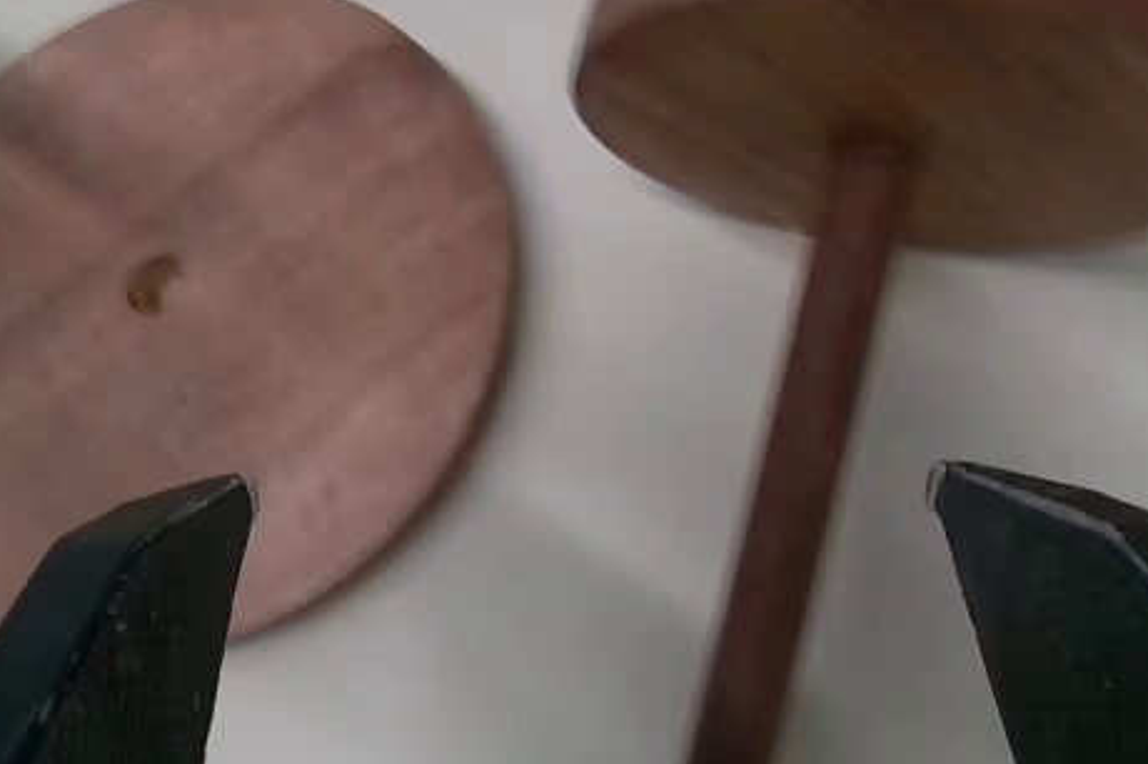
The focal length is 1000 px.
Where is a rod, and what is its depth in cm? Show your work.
Pixel: (782, 535)
Edge pixels: (734, 569), (811, 588)
Apparent size = √((811 - 734)² + (588 - 569)²) = 79 px
True size ≈ 1.0 cm
Distance from the camera = focal length × true size / apparent size = 1000 × 1.0 / 79 = 12.7 cm
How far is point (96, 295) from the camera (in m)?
0.204
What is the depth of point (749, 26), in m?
0.122
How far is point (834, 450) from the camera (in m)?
0.138
